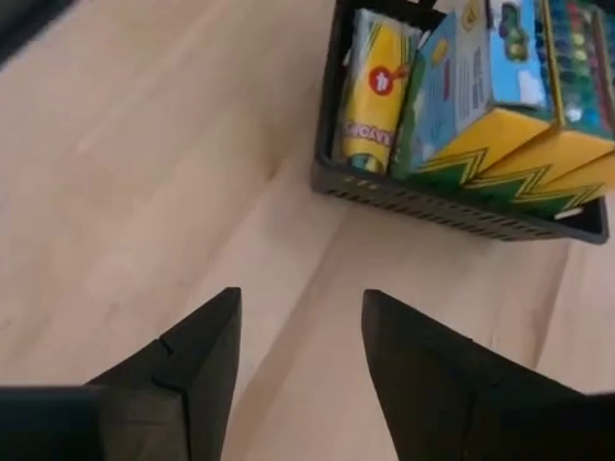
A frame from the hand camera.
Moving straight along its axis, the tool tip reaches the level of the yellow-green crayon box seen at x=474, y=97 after 0.076 metres.
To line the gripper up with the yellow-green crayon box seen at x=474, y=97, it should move 0.069 metres right and 0.048 metres up.
